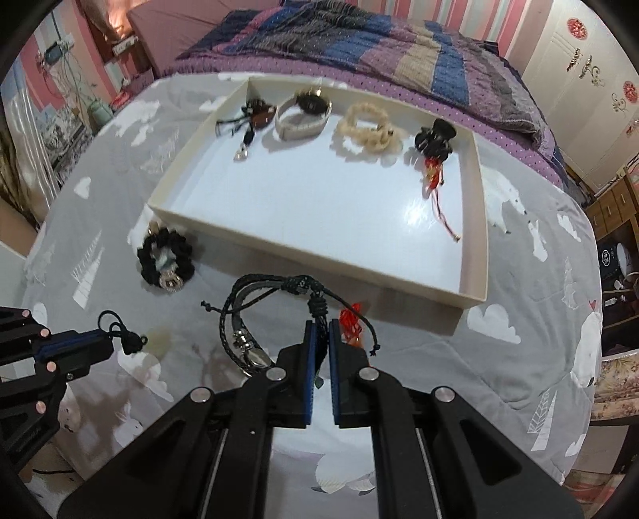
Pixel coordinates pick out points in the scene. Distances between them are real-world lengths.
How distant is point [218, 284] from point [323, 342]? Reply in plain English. My estimate is 132 millimetres.
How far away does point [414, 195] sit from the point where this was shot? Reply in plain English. Somewhere near 245 millimetres.
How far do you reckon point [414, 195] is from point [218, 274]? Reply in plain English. Roughly 214 millimetres.
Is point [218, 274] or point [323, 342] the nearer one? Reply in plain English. That's point [323, 342].
